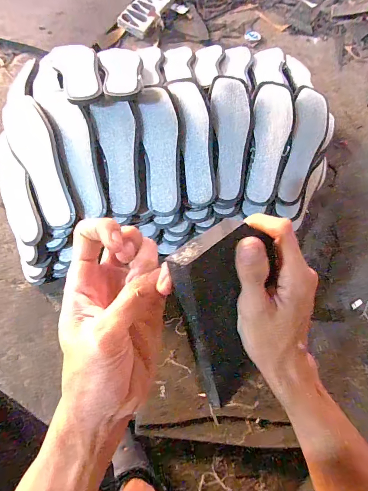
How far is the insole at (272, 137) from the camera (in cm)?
59.9
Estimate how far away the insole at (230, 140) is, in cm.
58.6
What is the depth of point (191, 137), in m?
0.559
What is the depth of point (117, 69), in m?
0.586
